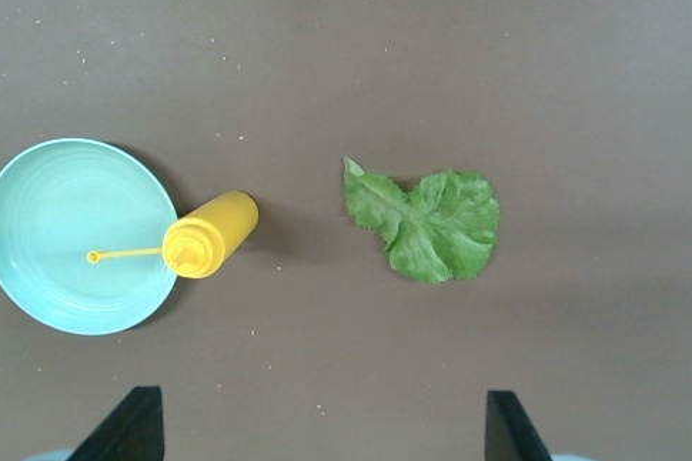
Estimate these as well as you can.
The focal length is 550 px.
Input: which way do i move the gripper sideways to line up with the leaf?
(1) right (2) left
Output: 1
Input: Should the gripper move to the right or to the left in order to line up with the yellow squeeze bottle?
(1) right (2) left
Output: 2
